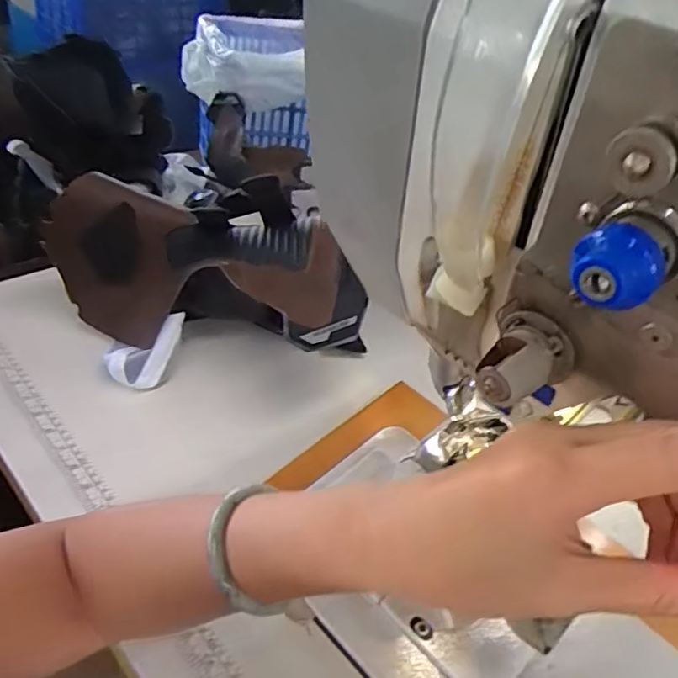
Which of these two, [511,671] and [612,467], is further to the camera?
[511,671]

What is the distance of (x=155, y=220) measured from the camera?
0.60m

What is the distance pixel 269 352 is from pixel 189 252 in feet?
0.49

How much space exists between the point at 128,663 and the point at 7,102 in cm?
89.3

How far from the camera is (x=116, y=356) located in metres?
0.60

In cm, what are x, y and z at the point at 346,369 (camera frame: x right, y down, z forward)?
(0.8, 3.5, 67.5)

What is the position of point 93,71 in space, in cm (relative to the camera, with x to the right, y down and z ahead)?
(-37.7, -41.0, 89.7)

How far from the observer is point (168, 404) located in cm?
60.5

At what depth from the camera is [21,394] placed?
0.57 m

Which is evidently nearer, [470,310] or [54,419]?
[470,310]

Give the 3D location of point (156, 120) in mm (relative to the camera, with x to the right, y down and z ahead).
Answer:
(-347, -416, 1114)

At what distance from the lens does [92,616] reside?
0.999ft

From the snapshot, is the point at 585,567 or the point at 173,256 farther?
the point at 173,256

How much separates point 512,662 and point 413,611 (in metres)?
0.08

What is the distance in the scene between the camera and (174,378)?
617 mm

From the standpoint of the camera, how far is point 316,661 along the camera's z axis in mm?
419

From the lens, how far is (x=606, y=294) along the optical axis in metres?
0.15

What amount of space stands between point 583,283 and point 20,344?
2.009 ft

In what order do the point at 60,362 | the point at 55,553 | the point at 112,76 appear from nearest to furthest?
1. the point at 55,553
2. the point at 60,362
3. the point at 112,76

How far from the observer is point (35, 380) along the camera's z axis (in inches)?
23.30

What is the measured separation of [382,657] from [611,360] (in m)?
0.32

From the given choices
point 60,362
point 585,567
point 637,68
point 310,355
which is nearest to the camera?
point 637,68

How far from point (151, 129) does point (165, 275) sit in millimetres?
638
